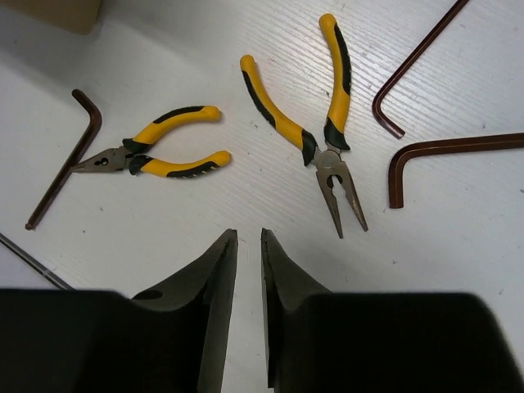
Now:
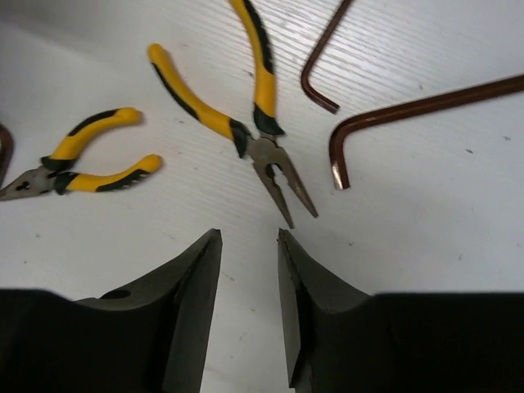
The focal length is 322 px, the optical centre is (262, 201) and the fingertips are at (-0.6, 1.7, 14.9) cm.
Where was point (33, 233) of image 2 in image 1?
[98, 207]
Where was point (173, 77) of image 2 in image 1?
[258, 86]
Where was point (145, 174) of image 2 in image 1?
[214, 167]
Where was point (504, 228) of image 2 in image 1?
out of view
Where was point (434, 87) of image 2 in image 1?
[496, 127]
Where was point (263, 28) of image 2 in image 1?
[348, 55]
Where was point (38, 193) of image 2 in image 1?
[113, 170]
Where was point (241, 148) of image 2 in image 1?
[308, 157]
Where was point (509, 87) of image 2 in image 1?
out of view
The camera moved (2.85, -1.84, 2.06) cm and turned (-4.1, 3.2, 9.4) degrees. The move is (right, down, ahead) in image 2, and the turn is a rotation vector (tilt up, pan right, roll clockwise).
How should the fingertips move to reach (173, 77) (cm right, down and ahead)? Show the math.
In image 1: (258, 86)
Lens distortion: small
With the camera's turn undone = (258, 86) rotated by (4.1, -3.2, -9.4) degrees = (218, 63)
Parallax in x = 218 - 173 = 45 px
Pixels from centre = 218 - 262 = -44 px
Depth = (focal length * move right - pixels from centre * move ahead) / parallax = (322 * 2.85 - (-44) * 2.06) / 45 = (917.7 - (-90.64)) / 45 = 1008.34 / 45 = 22.4 cm
Right of the camera = (x - centre x) * depth / focal length = (173 - 262) * 22.4 / 322 = -6.2 cm
Down from the camera = (y - centre y) * depth / focal length = (77 - 201) * 22.4 / 322 = -8.6 cm
Offset = (right, down, depth) - fingertips = (-6.2, -8.6, 22.4) - (-0.6, 1.7, 14.9) = (-5.6, -10.3, 7.5) cm
Would the fingertips close on that exact spot? no
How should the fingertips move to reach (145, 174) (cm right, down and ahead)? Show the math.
In image 1: (214, 167)
Lens distortion: small
With the camera's turn undone = (214, 167) rotated by (4.1, -3.2, -9.4) degrees = (188, 153)
Parallax in x = 188 - 145 = 43 px
Pixels from centre = 188 - 262 = -74 px
Depth = (focal length * move right - pixels from centre * move ahead) / parallax = (322 * 2.85 - (-74) * 2.06) / 43 = (917.7 - (-152.44)) / 43 = 1070.14 / 43 = 24.9 cm
Right of the camera = (x - centre x) * depth / focal length = (145 - 262) * 24.9 / 322 = -9.0 cm
Down from the camera = (y - centre y) * depth / focal length = (174 - 201) * 24.9 / 322 = -2.1 cm
Offset = (right, down, depth) - fingertips = (-9.0, -2.1, 24.9) - (-0.6, 1.7, 14.9) = (-8.4, -3.8, 10.0) cm
Would the fingertips close on that exact spot? no
